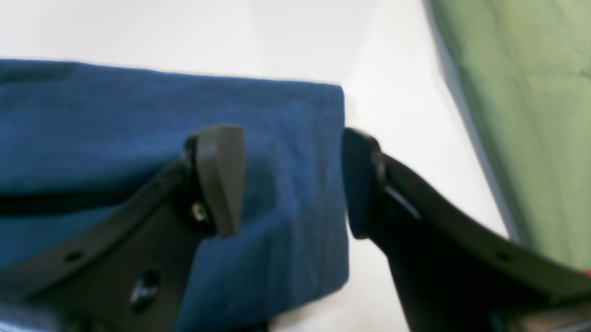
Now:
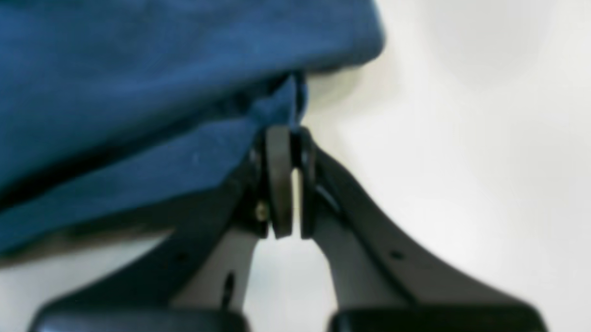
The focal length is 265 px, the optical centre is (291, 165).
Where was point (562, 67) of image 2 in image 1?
[378, 70]
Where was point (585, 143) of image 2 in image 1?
[406, 123]
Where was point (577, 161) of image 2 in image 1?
[403, 137]
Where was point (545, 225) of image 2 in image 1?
hidden
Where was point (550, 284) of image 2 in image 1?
hidden
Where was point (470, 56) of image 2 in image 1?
[308, 73]
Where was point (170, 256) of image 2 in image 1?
on the gripper
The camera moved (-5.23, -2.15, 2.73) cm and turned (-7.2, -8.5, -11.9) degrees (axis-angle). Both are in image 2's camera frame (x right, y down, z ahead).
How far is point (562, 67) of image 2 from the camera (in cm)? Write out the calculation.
In image 1: (378, 70)
Lens distortion: small
With the camera's turn undone = (378, 70) rotated by (7.2, 8.5, 11.9) degrees = (454, 50)
Disparity in x = 454 − 562 = -108 px
Pixels from centre = 454 − 291 = 163 px
Depth = (focal length × move right − pixels from centre × move ahead) ÷ disparity = (265 × (-5.23) − 163 × 2.73) ÷ (-108) = (-1385.95 − 444.99) ÷ (-108) = -1830.94 ÷ (-108) = 17.0 cm
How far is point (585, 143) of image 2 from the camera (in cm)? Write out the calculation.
In image 1: (406, 123)
Lens distortion: too large to triangulate
Depth by eye ≈ 15.5 cm
